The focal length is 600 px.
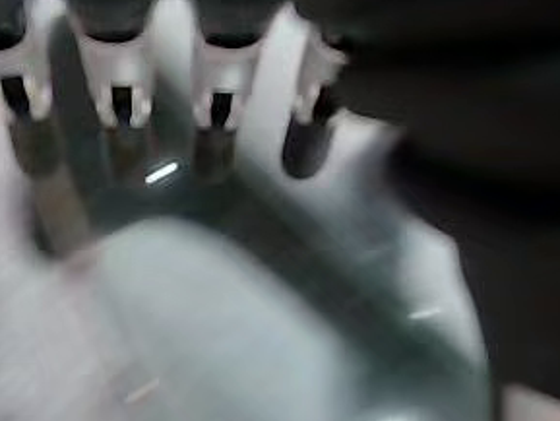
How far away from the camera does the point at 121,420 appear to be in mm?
643

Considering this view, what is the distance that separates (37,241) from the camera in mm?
676

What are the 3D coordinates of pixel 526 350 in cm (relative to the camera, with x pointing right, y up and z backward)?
(2.2, -1.3, -5.8)

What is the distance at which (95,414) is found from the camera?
630 mm

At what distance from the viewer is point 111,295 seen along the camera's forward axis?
2.297ft

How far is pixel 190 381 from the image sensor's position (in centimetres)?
71.0

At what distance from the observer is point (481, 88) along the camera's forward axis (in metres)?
0.049

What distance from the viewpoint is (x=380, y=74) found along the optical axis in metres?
0.056

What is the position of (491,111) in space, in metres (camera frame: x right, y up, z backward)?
(0.015, 0.007, -0.050)

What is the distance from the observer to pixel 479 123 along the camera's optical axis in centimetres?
5.1

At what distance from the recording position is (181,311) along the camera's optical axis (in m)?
0.742

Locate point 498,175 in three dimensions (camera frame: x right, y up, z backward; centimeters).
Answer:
(1.7, 0.2, -5.4)
